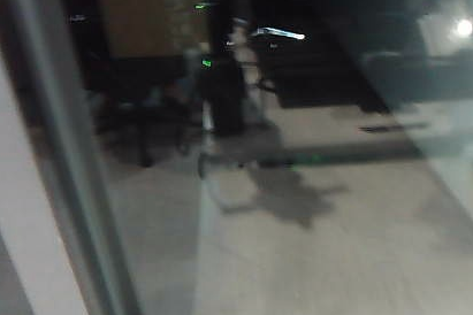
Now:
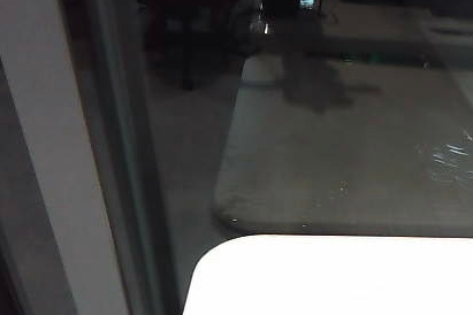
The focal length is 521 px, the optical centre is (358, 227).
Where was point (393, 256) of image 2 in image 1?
out of view
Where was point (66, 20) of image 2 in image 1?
[76, 268]
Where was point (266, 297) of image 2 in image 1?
out of view
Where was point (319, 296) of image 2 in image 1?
out of view
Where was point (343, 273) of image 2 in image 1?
out of view
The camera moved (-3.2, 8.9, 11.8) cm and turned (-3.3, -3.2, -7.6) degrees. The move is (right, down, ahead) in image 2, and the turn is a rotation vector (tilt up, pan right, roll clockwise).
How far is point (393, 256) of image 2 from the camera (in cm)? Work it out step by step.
In image 1: out of view, so can't triangulate
Depth ≈ 42.0 cm
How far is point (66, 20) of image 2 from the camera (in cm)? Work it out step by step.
In image 1: (76, 268)
Lens distortion: small
Corrected for the turn = (76, 268) rotated by (3.3, 3.2, 7.6) degrees = (112, 203)
Parallax in y = 203 − 20 = 183 px
Pixels from centre = 203 − 227 = -24 px
Depth = (focal length × move down − pixels from centre × move ahead) ÷ parallax = (521 × 8.9 − (-24) × 11.8) ÷ 183 = (4636.9 − (-283.2)) ÷ 183 = 4920.1 ÷ 183 = 26.9 cm
